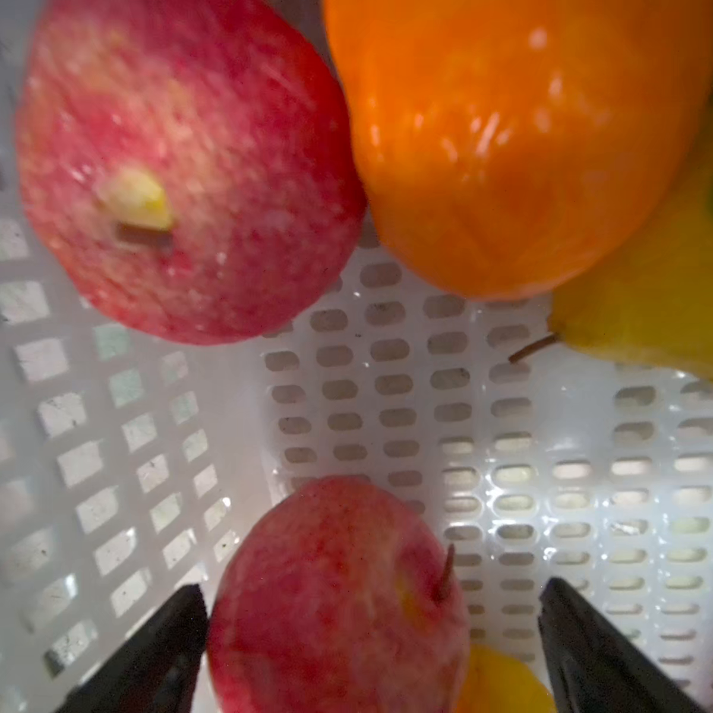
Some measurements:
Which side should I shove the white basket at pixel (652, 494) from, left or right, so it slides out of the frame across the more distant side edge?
right

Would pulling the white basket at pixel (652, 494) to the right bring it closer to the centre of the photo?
no

